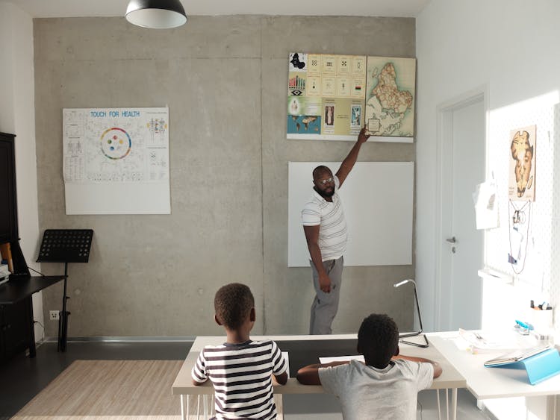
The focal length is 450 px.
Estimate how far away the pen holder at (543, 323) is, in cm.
225.4
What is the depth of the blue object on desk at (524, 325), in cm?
242.0
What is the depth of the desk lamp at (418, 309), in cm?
237.3
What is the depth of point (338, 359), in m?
2.117
